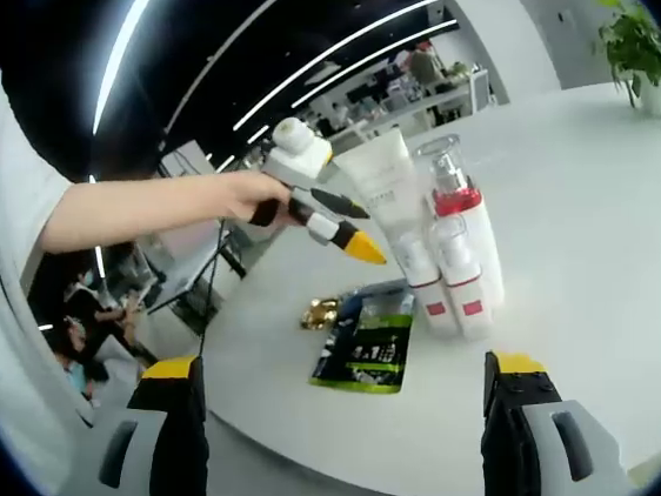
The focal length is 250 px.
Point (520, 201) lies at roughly 288mm from the camera.
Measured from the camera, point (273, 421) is 239mm away.
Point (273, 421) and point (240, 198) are 274mm apart.
